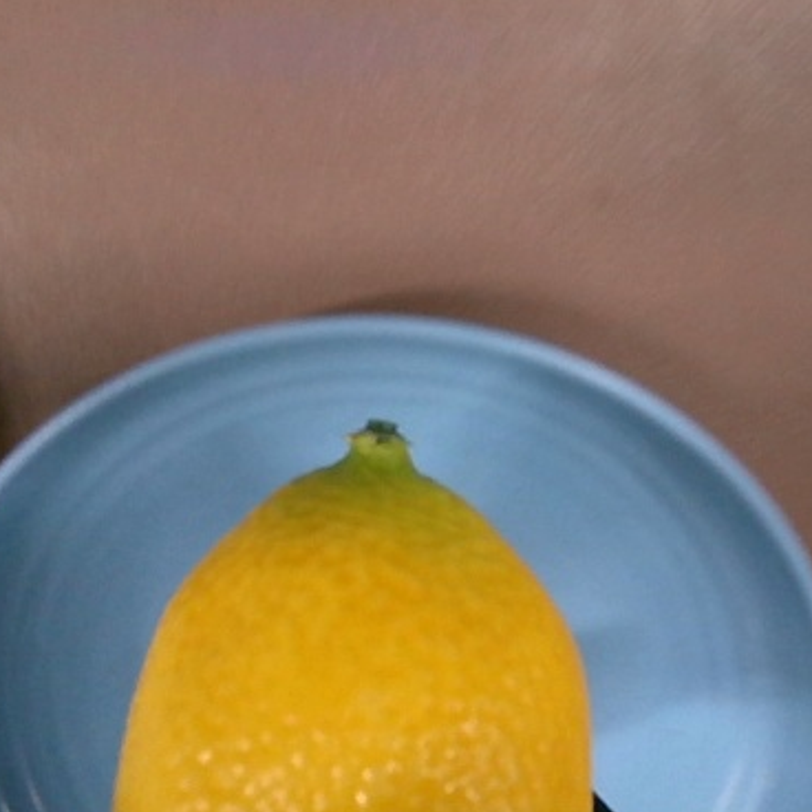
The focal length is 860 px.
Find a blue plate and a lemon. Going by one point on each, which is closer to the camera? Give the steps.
Blue plate: pixel (678, 572), depth ≈ 17.8 cm
Lemon: pixel (354, 773), depth ≈ 8.7 cm
Depths: 8.7 < 17.8
Closer: lemon
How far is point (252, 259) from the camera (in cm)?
17.4
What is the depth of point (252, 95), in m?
0.17
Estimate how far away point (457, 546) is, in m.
0.10
